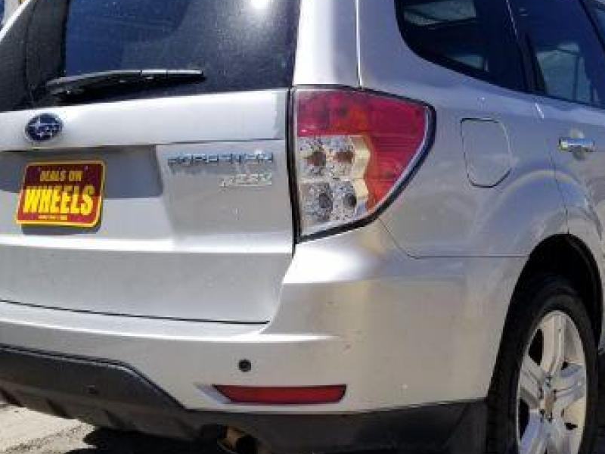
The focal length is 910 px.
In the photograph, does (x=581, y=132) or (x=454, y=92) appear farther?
(x=581, y=132)

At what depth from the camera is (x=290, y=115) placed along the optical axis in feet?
7.48

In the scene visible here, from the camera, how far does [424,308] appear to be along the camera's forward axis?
7.74 feet

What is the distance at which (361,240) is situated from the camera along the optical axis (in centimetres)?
226

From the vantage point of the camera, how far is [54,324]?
2580 mm

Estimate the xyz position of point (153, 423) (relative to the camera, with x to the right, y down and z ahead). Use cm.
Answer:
(-39, 52, 245)

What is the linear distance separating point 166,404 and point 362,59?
1024 millimetres

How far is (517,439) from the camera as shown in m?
2.74

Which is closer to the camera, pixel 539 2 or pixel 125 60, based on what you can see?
pixel 125 60

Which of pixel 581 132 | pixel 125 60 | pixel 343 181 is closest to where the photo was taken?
pixel 343 181

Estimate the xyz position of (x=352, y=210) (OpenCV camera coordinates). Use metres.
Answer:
(0.13, -0.04, 2.26)

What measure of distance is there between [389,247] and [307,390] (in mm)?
406

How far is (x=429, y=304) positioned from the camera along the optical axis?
2373mm

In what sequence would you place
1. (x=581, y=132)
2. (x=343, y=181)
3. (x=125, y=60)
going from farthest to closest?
(x=581, y=132) > (x=125, y=60) > (x=343, y=181)

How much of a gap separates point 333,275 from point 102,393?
73 cm

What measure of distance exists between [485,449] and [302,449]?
0.61 meters

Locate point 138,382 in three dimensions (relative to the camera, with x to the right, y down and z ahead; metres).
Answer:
(-0.42, 0.40, 2.40)

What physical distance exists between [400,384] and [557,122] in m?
1.24

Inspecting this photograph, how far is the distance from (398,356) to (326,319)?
24cm

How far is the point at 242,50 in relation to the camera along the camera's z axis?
2440 millimetres

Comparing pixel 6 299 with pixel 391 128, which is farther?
pixel 6 299

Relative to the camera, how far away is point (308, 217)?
89.2 inches

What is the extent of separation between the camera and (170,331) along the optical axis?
2385mm
